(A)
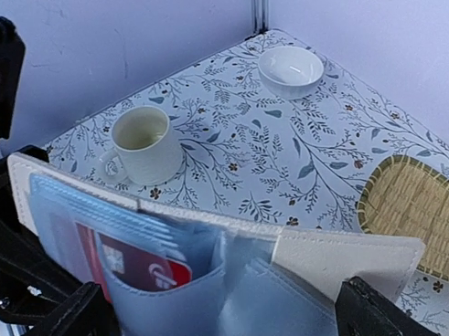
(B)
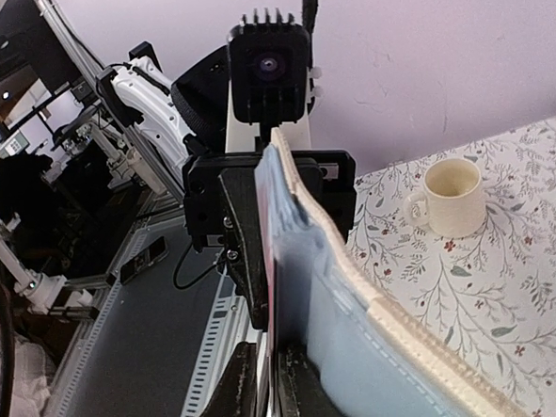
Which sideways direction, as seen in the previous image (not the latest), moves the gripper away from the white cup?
right
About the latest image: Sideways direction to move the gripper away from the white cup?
left
